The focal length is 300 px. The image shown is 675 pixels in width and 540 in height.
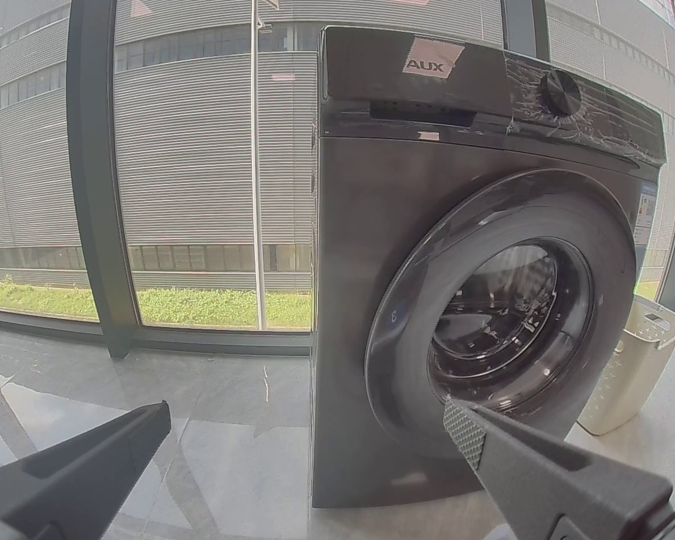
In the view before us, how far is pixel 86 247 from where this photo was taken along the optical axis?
2.502 feet

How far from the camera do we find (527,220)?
34.6 centimetres

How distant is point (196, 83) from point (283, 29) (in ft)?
1.070

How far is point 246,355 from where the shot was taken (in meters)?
1.046

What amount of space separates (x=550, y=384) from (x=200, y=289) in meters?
1.060

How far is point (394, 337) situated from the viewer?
0.342 meters

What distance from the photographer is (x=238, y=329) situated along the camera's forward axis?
42.77 inches

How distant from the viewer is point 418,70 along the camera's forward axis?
0.265m

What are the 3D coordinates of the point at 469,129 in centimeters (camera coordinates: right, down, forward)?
(14.7, -15.1, 29.3)

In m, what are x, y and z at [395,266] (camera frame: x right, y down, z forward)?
(0.069, -0.004, 0.346)

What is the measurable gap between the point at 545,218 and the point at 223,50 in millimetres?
961

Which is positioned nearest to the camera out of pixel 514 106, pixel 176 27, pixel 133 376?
pixel 514 106

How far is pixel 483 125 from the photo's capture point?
292 mm

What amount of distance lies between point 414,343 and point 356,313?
80 mm

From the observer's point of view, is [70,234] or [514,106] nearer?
[514,106]

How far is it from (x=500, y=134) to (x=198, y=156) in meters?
0.873

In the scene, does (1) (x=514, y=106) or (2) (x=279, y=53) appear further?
(2) (x=279, y=53)

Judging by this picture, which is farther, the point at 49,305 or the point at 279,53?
the point at 49,305

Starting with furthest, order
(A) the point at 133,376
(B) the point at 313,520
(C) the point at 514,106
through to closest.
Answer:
(A) the point at 133,376 > (B) the point at 313,520 > (C) the point at 514,106

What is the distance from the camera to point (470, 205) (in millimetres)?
325

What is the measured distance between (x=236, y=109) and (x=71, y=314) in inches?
45.09

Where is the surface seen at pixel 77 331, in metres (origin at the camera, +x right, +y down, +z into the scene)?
(-1.087, 0.278, 0.950)

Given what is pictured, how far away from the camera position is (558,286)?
0.437 metres
